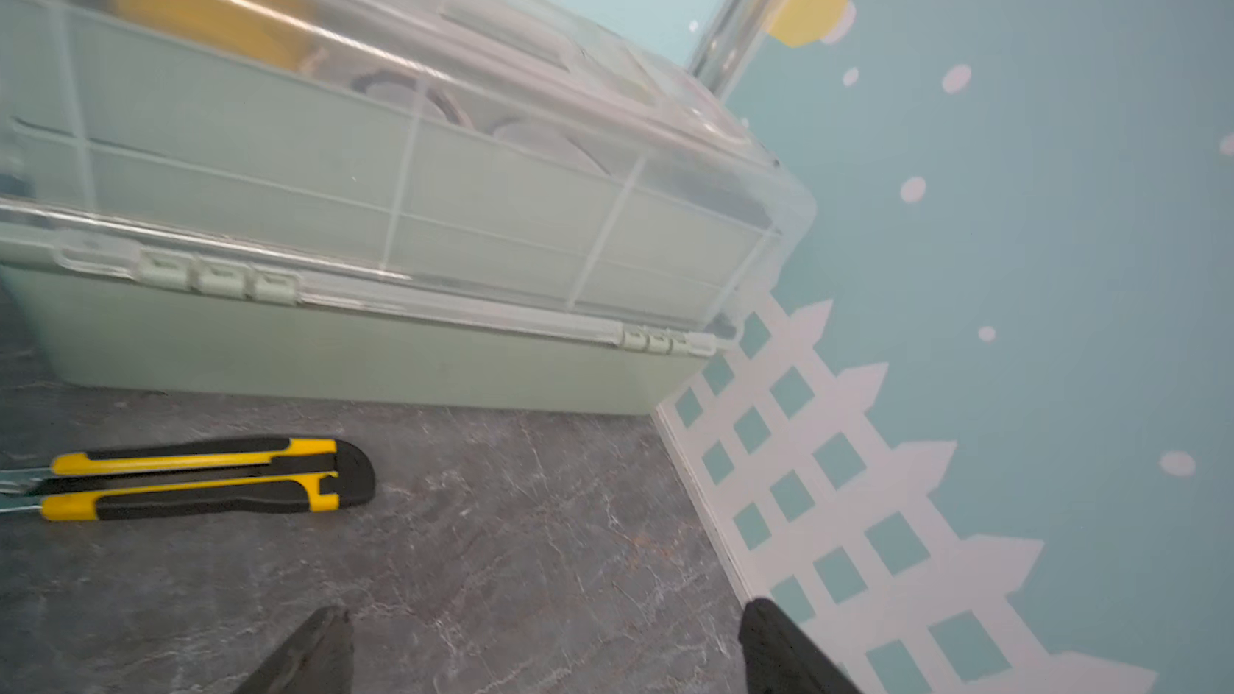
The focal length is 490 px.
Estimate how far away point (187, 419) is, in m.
0.280
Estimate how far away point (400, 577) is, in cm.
27.4
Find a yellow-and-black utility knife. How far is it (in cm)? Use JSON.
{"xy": [267, 475], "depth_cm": 26.3}
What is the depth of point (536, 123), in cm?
24.4
